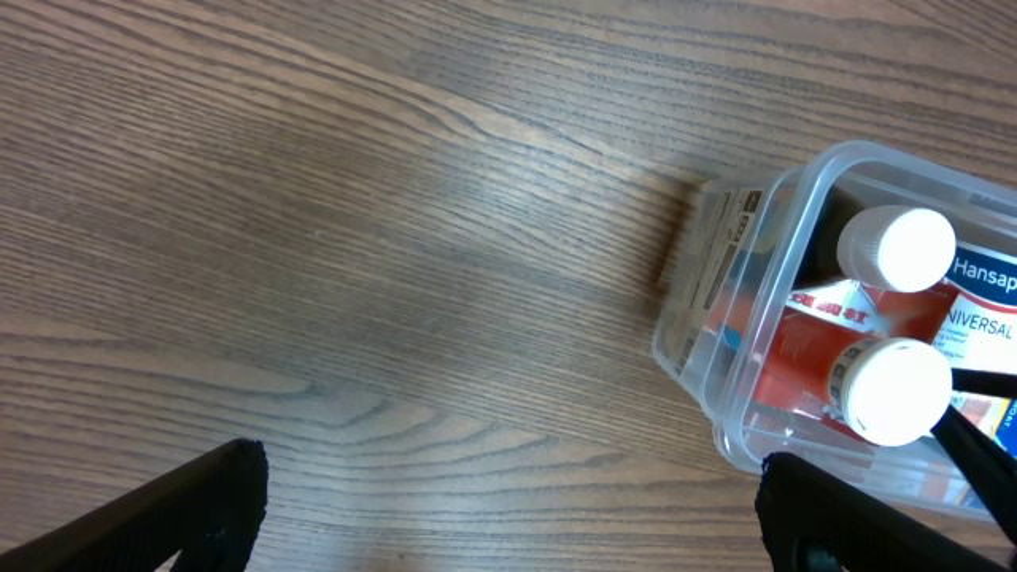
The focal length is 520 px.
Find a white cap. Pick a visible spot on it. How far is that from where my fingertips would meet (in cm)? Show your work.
Where the fingertips would meet: pixel (504, 470), depth ~ 9.5 cm
White cap: pixel (898, 240), depth ~ 17.3 cm
Ahead = object depth - fingertip depth = 17.3 - 9.5 = 7.8 cm
Right of the fingertips ~ 13.2 cm
Down from the fingertips ~ -5.0 cm
Distance = sqrt(ahead**2 + right**2 + down**2) = sqrt(7.8**2 + 13.2**2 + (-5.0)**2) = 16.1 cm
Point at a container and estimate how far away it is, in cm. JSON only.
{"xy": [742, 245], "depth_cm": 21.6}
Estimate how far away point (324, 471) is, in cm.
27.9
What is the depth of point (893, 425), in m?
0.156
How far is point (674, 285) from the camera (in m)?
0.275
